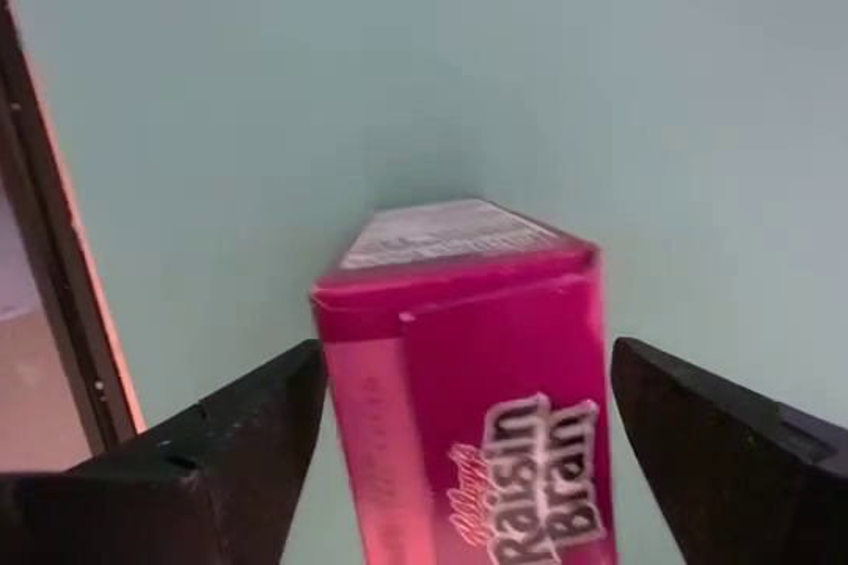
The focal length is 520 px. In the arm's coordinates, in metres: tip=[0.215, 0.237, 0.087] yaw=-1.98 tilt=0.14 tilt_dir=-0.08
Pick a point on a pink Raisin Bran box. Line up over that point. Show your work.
Pink Raisin Bran box: at (468, 377)
Where the gripper would land: (499, 365)
Offset right in the picture: about -0.007 m
Offset up in the picture: about 0.008 m, after correcting for the viewing angle (in raw pixels, the point is below the landing spot)
Picture right, in the arm's axes = (cos(yaw), sin(yaw)) = (cos(-1.98), sin(-1.98)) = (-0.398, -0.917)
Picture up, in the arm's axes = (-sin(yaw), cos(yaw)) = (0.917, -0.398)
Move = offset right * picture right + offset up * picture up = -0.007 * (-0.398, -0.917) + 0.008 * (0.917, -0.398) = (0.010, 0.003) m
Goal = tip + move = (0.215, 0.237) + (0.010, 0.003) = (0.225, 0.240) m
Length of the move = sqrt(0.010^2 + 0.003^2) = 0.010 m
Lined up already (within 0.02 m)? 0.010 < 0.02, so yes
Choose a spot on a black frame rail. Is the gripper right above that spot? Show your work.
Black frame rail: at (43, 250)
Where the gripper would land: (499, 365)
Offset right in the picture: about -0.168 m
Offset up in the picture: about 0.008 m
Picture right, in the arm's axes = (cos(yaw), sin(yaw)) = (cos(-1.98), sin(-1.98)) = (-0.398, -0.917)
Picture up, in the arm's axes = (-sin(yaw), cos(yaw)) = (0.917, -0.398)
Move = offset right * picture right + offset up * picture up = -0.168 * (-0.398, -0.917) + 0.008 * (0.917, -0.398) = (0.074, 0.151) m
Goal = tip + move = (0.215, 0.237) + (0.074, 0.151) = (0.289, 0.388) m
Length of the move = sqrt(0.074^2 + 0.151^2) = 0.168 m
Lined up (within 0.02 m)? 0.168 >= 0.02, so no
